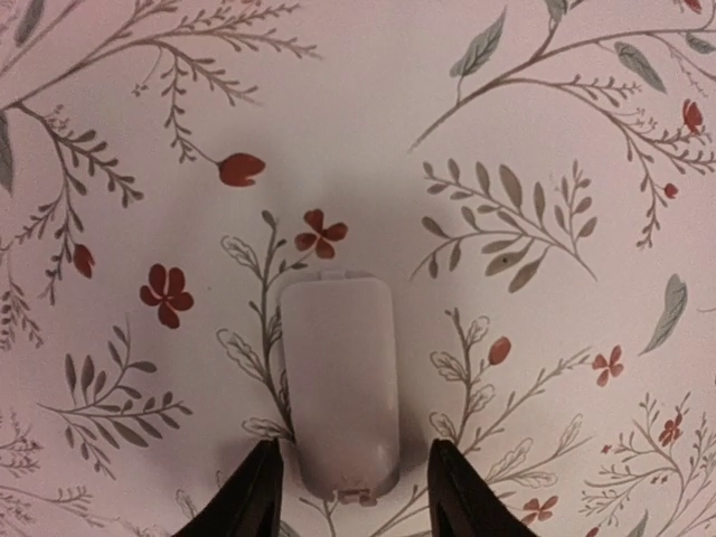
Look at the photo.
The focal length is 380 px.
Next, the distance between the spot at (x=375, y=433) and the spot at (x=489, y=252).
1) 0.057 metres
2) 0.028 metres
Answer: 1)
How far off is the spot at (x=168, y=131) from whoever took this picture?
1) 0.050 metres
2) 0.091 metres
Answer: 2)
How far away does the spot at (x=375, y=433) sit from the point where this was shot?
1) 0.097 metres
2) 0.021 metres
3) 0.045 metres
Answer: 1)
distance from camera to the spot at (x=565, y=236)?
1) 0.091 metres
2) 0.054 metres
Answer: 1)
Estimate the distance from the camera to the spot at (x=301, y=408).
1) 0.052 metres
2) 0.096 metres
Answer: 2)
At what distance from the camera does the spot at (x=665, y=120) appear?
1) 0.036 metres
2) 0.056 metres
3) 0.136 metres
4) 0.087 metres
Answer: 4)
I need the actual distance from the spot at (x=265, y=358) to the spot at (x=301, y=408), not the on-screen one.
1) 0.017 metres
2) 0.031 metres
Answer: 1)
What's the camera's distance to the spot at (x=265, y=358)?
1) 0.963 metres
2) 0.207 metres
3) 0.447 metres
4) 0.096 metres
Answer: 4)
